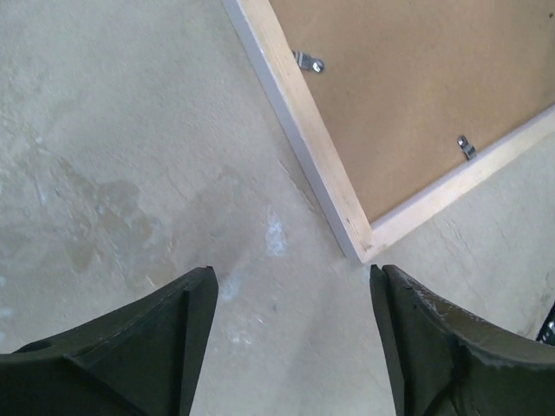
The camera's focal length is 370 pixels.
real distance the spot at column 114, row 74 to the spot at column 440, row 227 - 21.5 cm
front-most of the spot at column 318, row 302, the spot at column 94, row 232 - The spot at column 94, row 232
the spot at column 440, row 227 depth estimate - 24.9 cm
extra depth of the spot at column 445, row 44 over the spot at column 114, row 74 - 4.3 cm
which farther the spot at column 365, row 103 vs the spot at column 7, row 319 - The spot at column 365, row 103
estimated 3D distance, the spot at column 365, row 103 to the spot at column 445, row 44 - 6.8 cm
